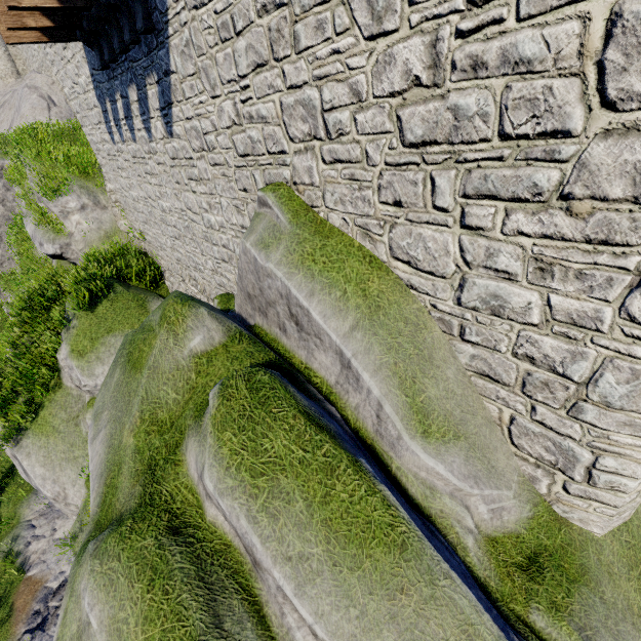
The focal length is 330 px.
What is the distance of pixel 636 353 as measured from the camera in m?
2.65

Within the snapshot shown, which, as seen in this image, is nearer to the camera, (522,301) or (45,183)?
(522,301)

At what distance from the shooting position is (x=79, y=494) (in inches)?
445

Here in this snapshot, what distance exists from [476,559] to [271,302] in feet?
13.6

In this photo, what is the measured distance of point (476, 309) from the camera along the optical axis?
141 inches

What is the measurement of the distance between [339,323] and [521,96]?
2.75 meters

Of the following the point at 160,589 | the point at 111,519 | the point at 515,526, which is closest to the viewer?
the point at 160,589

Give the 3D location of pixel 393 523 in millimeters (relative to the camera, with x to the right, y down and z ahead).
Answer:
(612, 1707, 2758)

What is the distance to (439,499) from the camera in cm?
387

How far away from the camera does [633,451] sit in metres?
3.16

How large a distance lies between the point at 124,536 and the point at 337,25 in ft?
17.3

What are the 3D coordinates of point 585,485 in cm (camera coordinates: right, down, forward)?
(296, 185, 365)

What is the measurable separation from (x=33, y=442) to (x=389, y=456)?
13353 millimetres

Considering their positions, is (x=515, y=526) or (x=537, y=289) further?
(x=515, y=526)

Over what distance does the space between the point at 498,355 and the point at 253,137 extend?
472 centimetres

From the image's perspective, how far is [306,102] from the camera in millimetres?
4029

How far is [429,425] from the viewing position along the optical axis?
390cm

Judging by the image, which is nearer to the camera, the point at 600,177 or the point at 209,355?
the point at 600,177

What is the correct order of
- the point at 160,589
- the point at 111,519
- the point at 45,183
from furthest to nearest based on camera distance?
the point at 45,183
the point at 111,519
the point at 160,589

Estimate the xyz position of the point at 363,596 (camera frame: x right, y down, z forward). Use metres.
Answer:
(0.35, 2.22, 2.65)

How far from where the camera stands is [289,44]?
3.81 metres

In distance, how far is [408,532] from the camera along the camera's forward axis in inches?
109

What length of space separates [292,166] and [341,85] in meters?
1.42
